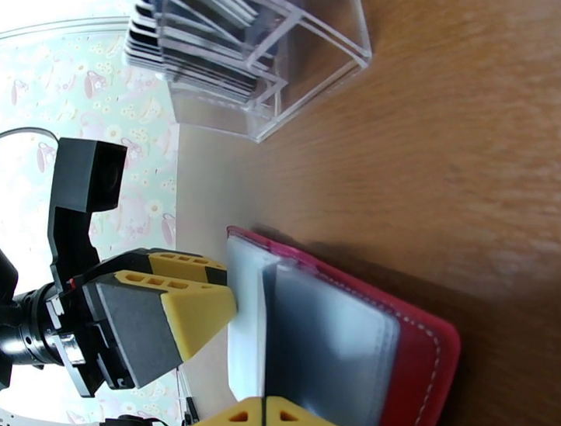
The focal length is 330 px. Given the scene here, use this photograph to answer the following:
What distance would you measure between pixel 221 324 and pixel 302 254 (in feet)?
0.210

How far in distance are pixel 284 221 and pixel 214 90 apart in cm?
6.4

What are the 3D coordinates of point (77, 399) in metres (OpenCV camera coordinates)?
(-0.491, 0.437, 0.567)

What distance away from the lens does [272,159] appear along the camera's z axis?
0.525ft

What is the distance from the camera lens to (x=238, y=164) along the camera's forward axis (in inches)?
8.43

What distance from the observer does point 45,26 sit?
18.79 inches

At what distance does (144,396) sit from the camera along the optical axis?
64.1 cm

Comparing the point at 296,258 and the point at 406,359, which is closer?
the point at 406,359

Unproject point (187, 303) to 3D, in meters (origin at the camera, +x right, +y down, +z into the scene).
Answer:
(-0.042, 0.040, 0.141)

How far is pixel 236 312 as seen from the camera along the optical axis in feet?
0.521

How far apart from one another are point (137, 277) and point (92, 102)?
600 millimetres

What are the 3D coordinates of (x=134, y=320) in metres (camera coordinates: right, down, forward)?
(-0.069, 0.049, 0.137)

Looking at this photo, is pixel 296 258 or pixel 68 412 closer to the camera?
pixel 296 258

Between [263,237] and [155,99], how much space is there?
1.944 feet

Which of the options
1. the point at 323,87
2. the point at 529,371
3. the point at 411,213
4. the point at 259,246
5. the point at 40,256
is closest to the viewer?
the point at 529,371

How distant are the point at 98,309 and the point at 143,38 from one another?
0.420ft

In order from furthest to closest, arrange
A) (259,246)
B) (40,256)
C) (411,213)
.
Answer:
(40,256) → (259,246) → (411,213)

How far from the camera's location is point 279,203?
5.93 inches

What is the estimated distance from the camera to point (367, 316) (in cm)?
7.1

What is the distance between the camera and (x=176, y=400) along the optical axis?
2.209 ft

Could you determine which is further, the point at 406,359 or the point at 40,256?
the point at 40,256

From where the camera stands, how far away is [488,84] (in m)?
0.052

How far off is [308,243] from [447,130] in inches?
2.83
